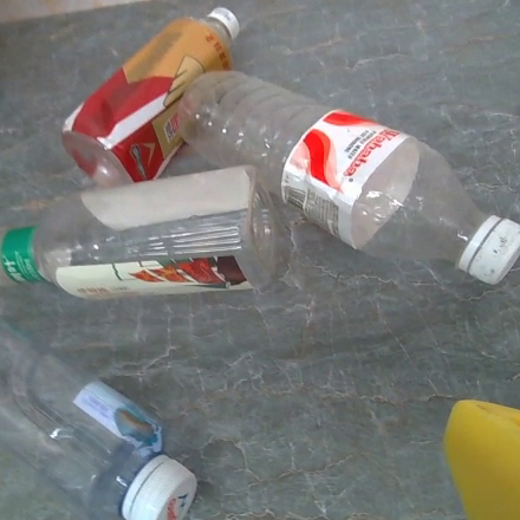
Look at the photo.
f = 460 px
> In the gripper's frame of reference, is the white cap seen at [158, 499] up or down from the jaws' axis, and how much? Answer in m.
Down: 0.107 meters.
> Along the gripper's forward direction, how far do the fingertips have left to the white cap seen at [158, 499]? Answer in m.
0.059 meters.
> What side-to-side motion aligns the claw with the white cap seen at [158, 499]? Answer in m.
Left: 0.024 meters.
